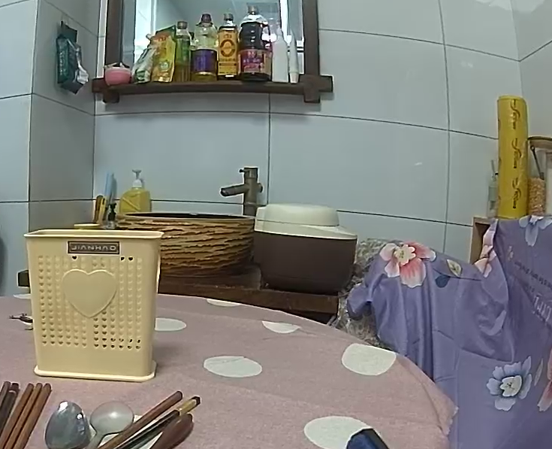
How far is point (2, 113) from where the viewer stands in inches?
43.18

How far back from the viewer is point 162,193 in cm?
150.4

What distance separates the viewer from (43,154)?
1.176 meters

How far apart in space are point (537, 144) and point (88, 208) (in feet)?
4.810

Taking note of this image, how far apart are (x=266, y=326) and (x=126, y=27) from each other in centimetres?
126.5

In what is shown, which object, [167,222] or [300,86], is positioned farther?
[300,86]

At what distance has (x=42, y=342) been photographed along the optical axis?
435 mm

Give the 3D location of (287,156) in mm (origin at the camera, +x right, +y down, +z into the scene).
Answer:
(41, -220, 1486)

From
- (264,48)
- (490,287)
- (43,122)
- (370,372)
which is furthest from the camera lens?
(264,48)

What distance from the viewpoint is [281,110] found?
1481 millimetres

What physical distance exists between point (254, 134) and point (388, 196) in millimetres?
474

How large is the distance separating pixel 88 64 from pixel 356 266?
1093mm

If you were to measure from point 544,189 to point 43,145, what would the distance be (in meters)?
1.433

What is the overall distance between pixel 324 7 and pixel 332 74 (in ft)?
0.794

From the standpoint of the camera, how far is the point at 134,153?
150.2cm

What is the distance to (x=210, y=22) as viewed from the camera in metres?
1.406

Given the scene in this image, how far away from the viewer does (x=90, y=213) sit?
4.892ft

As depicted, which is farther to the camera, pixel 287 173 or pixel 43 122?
pixel 287 173

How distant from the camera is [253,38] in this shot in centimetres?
136.0

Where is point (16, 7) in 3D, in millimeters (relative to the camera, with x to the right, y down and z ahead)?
(-687, -668, 1081)

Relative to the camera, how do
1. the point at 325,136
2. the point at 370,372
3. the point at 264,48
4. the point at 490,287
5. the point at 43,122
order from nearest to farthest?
the point at 370,372 → the point at 490,287 → the point at 43,122 → the point at 264,48 → the point at 325,136

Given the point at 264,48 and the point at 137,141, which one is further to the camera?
the point at 137,141

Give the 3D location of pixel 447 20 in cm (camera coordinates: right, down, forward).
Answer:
(63.8, -71.9, 143.9)
